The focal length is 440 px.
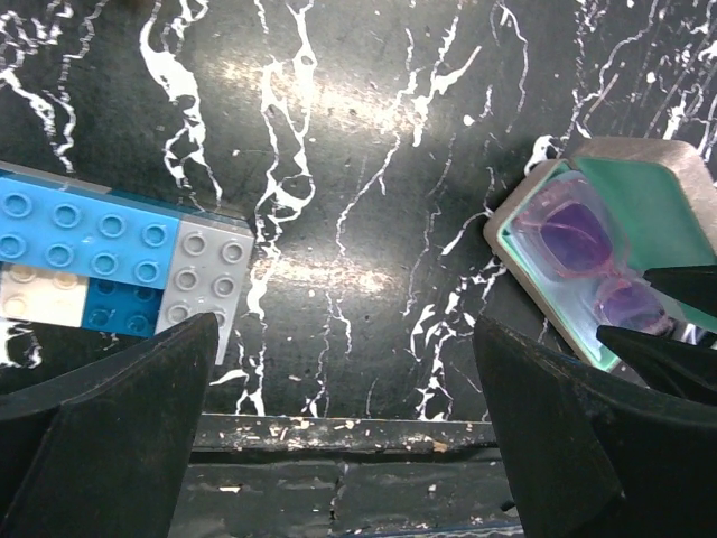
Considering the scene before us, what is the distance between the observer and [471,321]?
0.292m

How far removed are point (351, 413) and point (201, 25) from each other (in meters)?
0.231

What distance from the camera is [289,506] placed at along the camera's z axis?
29.3 centimetres

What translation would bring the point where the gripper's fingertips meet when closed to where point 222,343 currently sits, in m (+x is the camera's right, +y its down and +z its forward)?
(-0.057, 0.015, 0.054)

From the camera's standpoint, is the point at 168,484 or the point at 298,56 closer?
the point at 168,484

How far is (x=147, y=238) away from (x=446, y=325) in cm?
18.8

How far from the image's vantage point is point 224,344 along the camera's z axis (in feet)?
0.669

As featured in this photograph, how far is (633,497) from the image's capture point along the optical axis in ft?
0.223

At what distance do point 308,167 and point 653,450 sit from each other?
19.7cm

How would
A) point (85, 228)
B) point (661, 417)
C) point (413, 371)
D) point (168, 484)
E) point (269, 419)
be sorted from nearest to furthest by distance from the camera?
point (661, 417) → point (168, 484) → point (85, 228) → point (269, 419) → point (413, 371)

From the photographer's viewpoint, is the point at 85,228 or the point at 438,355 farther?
the point at 438,355

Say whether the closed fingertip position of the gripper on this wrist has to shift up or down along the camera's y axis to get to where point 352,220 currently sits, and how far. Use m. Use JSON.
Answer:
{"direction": "up", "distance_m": 0.047}

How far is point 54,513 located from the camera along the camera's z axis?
0.070 m

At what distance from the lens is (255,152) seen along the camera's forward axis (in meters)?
0.220

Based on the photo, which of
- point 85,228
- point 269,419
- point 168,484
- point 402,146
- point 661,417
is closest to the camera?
point 661,417

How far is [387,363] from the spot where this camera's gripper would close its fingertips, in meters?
0.140

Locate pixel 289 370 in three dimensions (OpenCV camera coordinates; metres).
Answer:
(-0.036, 0.058, 0.261)

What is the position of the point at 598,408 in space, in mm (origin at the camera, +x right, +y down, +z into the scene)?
(44, 24, 77)

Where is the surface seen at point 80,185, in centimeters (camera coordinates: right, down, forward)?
(-11.7, -3.8, 18.8)

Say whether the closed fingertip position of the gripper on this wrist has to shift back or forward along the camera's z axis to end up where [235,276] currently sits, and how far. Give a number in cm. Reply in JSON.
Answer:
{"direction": "forward", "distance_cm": 4.6}

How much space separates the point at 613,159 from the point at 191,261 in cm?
21.4

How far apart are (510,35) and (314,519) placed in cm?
33.1

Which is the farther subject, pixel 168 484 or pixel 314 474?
pixel 314 474

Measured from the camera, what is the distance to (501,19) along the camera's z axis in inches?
9.43

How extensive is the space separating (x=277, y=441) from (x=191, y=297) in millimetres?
133

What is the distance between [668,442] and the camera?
0.060 metres

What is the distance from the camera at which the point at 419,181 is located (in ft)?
0.827
